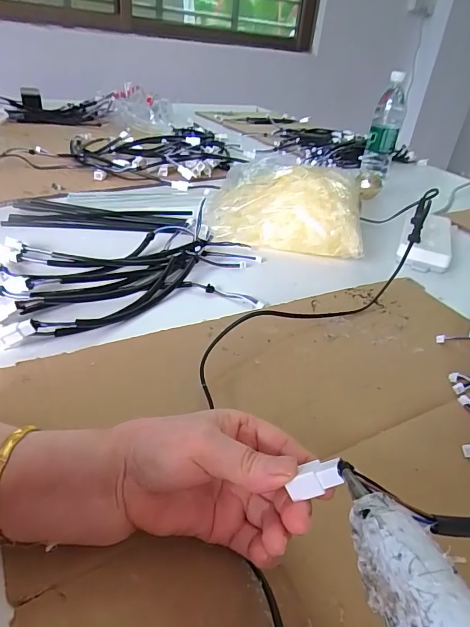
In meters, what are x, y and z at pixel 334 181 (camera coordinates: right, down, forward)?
(0.152, -0.200, 0.634)

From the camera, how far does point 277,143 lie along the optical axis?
50.87 inches

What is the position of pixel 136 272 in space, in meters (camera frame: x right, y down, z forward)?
(-0.120, -0.049, 0.504)

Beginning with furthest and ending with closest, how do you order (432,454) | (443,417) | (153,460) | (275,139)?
(275,139), (443,417), (432,454), (153,460)

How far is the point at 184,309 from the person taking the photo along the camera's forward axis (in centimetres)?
47.8

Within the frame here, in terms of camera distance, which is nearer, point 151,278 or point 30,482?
point 30,482

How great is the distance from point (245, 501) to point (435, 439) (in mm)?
188

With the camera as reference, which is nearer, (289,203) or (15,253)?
(15,253)

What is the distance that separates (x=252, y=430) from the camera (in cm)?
25.0

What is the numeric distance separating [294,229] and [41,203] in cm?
40.5

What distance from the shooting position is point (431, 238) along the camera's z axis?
664mm

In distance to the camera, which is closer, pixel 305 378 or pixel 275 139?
pixel 305 378

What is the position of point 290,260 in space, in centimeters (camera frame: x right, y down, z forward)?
(8.0, -7.6, 60.0)

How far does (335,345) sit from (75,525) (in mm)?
293

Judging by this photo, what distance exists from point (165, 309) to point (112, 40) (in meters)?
1.767

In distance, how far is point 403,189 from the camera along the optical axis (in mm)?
1094

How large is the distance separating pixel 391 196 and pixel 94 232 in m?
0.767

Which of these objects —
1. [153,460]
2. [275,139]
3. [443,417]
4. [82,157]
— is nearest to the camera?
[153,460]

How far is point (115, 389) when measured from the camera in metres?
0.370

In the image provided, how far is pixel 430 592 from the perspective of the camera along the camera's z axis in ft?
0.425

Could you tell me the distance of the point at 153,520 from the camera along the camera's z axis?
229 millimetres

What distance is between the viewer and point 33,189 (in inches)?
27.80

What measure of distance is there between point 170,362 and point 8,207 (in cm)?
43.4
